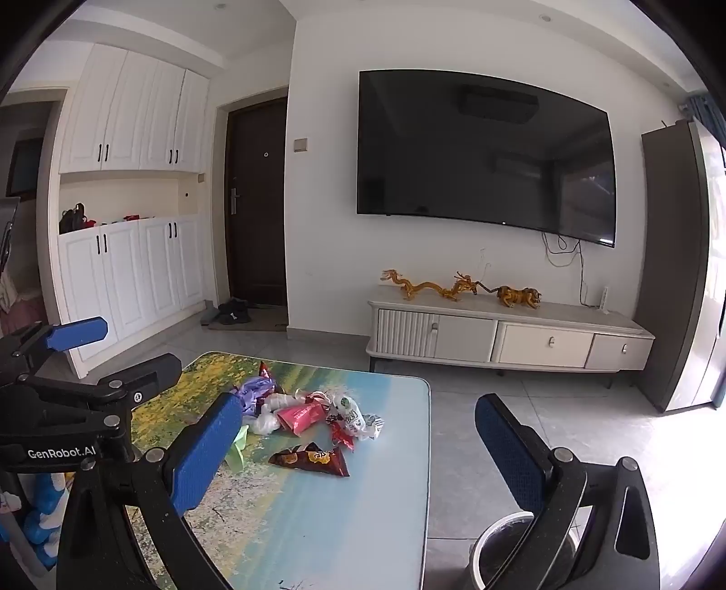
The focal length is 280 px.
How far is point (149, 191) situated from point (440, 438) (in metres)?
2.797

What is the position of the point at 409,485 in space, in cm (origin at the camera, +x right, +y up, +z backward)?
(7.1, -23.4, -33.2)

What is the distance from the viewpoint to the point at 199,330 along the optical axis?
1999 millimetres

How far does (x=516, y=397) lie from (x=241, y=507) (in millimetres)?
1357

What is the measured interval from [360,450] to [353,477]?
2.13 inches

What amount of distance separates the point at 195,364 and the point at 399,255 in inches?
46.22

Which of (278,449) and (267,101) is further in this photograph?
(267,101)

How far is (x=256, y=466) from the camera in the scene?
1.166ft

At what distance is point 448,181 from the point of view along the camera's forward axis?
49.70 inches

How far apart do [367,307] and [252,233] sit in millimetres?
1451

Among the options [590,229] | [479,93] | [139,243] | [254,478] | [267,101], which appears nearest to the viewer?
[254,478]

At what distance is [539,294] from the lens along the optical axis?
4.177 feet

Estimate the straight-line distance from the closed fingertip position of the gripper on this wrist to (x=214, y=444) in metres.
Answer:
0.071

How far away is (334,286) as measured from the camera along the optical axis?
167.2 centimetres

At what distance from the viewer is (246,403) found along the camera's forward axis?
16.62 inches

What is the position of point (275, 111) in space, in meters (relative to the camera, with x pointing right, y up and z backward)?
(-0.748, 1.848, -1.949)

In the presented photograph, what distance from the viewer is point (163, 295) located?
191.0 cm

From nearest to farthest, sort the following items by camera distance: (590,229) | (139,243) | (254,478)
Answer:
(254,478) < (590,229) < (139,243)

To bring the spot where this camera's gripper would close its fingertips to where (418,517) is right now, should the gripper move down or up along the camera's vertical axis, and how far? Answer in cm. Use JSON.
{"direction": "down", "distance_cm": 21.7}

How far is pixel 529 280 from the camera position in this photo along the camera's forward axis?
4.515 feet

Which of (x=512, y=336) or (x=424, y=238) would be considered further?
(x=424, y=238)

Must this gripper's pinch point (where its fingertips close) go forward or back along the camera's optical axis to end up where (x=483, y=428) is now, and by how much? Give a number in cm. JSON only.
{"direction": "back", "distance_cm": 3.0}

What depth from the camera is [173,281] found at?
2.002 metres

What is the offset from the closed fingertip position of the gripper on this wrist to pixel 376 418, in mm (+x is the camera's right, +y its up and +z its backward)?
(28, -127, -298)

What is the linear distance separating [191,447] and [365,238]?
60.13 inches

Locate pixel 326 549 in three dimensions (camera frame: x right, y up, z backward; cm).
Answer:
(-3.7, -26.9, -23.7)
